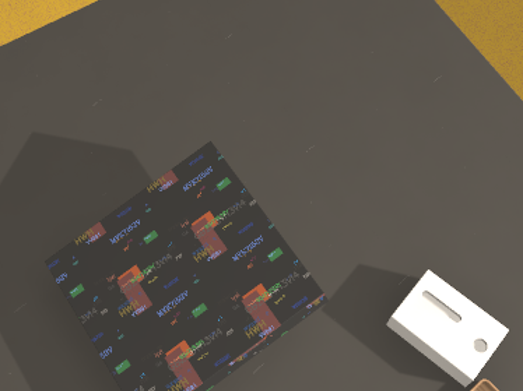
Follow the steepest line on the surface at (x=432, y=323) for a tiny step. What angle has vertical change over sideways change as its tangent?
Approximately 0 deg

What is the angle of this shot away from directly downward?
Approximately 24 deg

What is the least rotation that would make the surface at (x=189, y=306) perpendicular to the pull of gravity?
Approximately 13 deg

